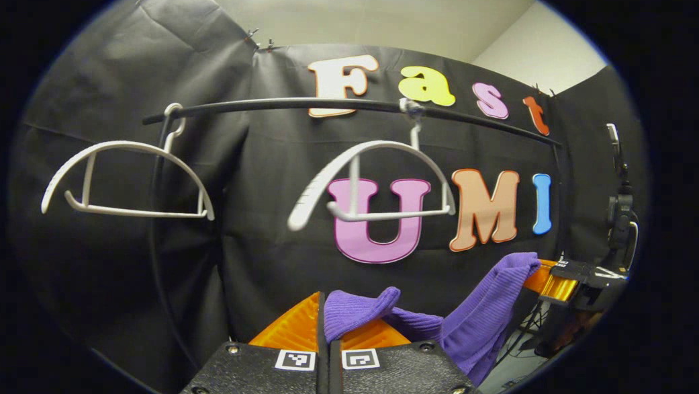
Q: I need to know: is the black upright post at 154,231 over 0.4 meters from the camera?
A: no
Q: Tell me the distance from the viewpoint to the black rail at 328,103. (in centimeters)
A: 25.6 centimeters
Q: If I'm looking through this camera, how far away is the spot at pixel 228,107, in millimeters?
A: 230 millimeters
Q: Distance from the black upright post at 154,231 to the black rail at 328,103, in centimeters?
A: 33.5 centimeters
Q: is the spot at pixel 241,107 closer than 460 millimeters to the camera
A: yes
